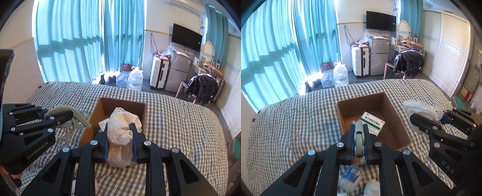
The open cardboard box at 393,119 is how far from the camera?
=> 320 millimetres
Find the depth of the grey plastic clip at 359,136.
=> 93 millimetres
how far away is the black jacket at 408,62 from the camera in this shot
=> 1040 millimetres
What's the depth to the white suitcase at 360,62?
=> 1621 millimetres
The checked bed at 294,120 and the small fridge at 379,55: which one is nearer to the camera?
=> the checked bed
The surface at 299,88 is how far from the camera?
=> 1506 millimetres
